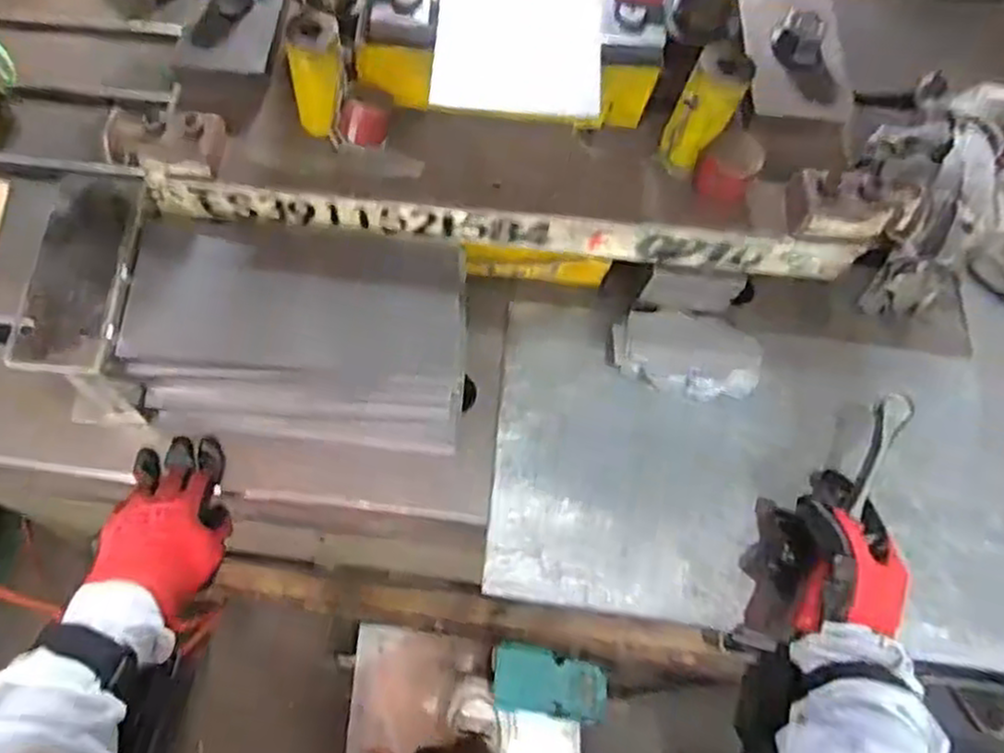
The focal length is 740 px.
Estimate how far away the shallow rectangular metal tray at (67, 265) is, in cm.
57.0
